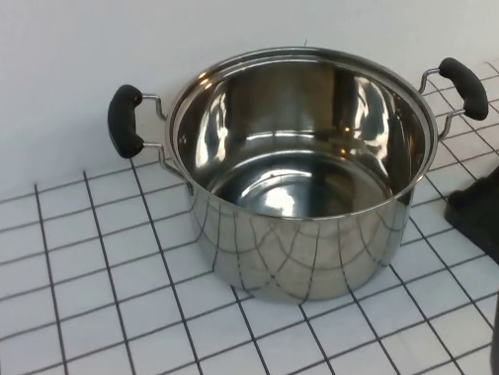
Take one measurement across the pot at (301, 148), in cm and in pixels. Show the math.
Physical span ≈ 25.5 cm
Edge pixels: (283, 299), (302, 47)
Span in pixels = √((302 - 283)² + (299 - 47)²) = 253 px
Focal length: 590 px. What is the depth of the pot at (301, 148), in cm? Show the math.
Distance from the camera = focal length · physical span / span in pixels = 590 · 25.5 / 253 = 59.5 cm
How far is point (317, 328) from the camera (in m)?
0.522
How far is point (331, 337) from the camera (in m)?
0.516
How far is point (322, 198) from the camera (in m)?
0.634
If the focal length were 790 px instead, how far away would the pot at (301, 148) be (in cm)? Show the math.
Distance from the camera = focal length · physical span / span in pixels = 790 · 25.5 / 253 = 79.6 cm
